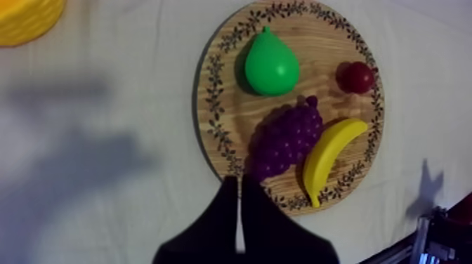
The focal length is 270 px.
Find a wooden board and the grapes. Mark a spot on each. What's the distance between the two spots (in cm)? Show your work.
Wooden board: pixel (218, 105), depth: about 34.7 cm
Grapes: pixel (287, 137), depth: about 32.5 cm
Gap in the image plane: about 9.4 cm
Depth gap = 34.7 - 32.5 = 2.2 cm
Distance = sqrt(gap in the image plane^2 + depth gap^2) = sqrt(9.4^2 + 2.2^2) = 9.7 cm
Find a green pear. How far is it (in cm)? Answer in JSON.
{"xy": [271, 65], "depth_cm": 31.7}
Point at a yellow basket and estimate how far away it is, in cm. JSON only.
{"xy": [24, 18], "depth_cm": 19.7}
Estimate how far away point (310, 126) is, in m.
0.33
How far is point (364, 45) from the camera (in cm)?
42.1
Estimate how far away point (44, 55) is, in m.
0.28
